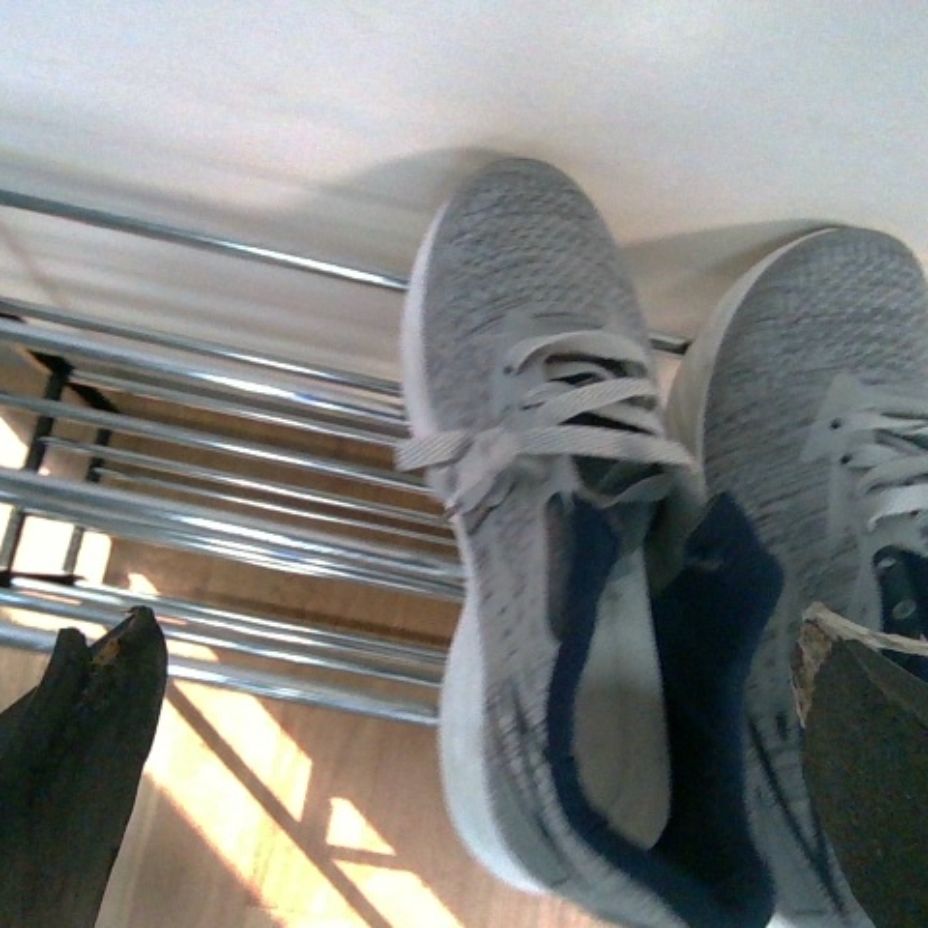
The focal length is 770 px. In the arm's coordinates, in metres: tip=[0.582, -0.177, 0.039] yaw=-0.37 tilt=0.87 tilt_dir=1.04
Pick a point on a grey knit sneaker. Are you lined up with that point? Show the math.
Grey knit sneaker: pixel (811, 405)
Spot straight below the gripper: (258, 720)
Offset right in the image ~ 0.146 m
Offset up in the image ~ 0.092 m
Image right, in the arm's axes = (cos(yaw), sin(yaw)) = (cos(-0.37), sin(-0.37)) = (0.932, -0.362)
Image up, in the arm's axes = (-sin(yaw), cos(yaw)) = (0.362, 0.932)
Move = offset right * image right + offset up * image up = 0.146 * (0.932, -0.362) + 0.092 * (0.362, 0.932) = (0.169, 0.033) m
Target = tip + move = (0.582, -0.177) + (0.169, 0.033) = (0.751, -0.144) m
Length of the move = sqrt(0.169**2 + 0.033**2) = 0.172 m
Lined up (within 0.02 m)? 0.172 >= 0.02, so no
